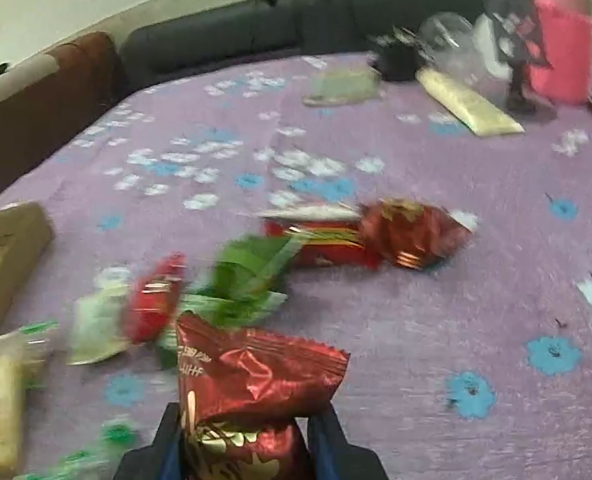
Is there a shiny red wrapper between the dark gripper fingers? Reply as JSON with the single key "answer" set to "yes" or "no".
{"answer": "yes"}
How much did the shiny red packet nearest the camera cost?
Can't tell from the photo.
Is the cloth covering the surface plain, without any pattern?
No, it has a pattern of blue and white flowers.
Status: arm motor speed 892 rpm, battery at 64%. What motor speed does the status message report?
892 rpm
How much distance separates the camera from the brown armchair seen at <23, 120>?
About 50 in.
